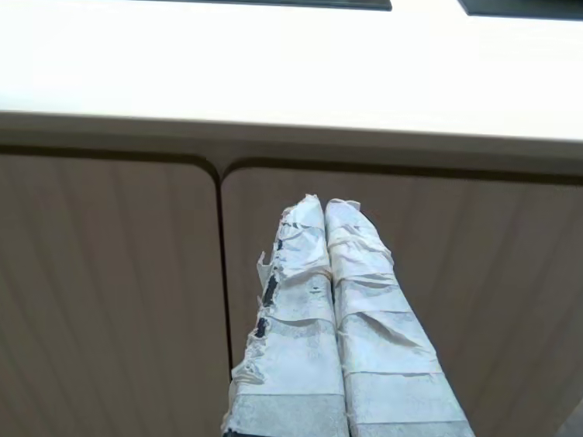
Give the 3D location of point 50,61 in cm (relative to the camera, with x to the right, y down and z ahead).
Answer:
(-21.6, -14.0, 45.6)

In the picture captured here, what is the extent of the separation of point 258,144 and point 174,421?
0.422 metres

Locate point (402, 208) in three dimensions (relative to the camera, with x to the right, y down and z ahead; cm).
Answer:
(9.1, -0.8, 42.0)

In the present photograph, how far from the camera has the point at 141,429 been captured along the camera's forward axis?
65.9 cm

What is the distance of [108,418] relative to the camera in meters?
0.646

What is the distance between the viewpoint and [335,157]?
407 mm

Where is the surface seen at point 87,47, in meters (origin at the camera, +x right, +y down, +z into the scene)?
(-0.194, -0.162, 0.484)

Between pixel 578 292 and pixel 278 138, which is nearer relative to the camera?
pixel 278 138

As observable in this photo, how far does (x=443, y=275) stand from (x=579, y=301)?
137 mm

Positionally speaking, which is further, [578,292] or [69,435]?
[69,435]

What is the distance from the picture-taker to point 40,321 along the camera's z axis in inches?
20.74

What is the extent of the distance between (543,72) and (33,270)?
0.516 meters

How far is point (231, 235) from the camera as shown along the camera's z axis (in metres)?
0.444

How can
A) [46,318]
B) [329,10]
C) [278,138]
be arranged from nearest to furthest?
1. [278,138]
2. [46,318]
3. [329,10]

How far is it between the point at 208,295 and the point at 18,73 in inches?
10.15

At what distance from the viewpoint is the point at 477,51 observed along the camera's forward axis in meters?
0.513

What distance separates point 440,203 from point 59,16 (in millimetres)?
447

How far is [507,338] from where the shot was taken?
516 mm

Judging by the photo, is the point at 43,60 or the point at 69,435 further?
the point at 69,435

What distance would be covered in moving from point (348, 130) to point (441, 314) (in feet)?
0.740

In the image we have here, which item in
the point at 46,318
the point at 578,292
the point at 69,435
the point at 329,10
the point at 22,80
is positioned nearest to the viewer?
the point at 22,80

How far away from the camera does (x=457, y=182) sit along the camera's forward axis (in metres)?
0.404

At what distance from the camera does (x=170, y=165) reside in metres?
0.402
